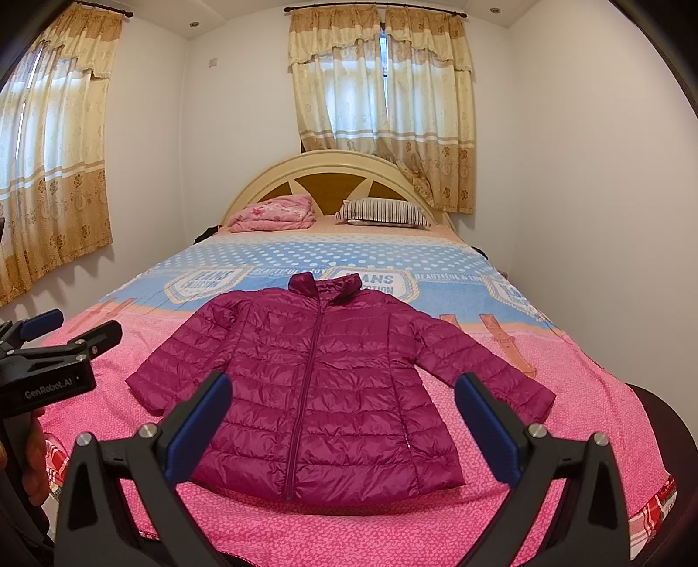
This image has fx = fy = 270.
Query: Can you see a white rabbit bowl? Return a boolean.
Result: false
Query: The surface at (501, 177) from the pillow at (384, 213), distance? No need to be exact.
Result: ~1100 mm
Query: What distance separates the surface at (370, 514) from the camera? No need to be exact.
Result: ~268 mm
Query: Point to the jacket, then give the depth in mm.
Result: (323, 384), 432 mm
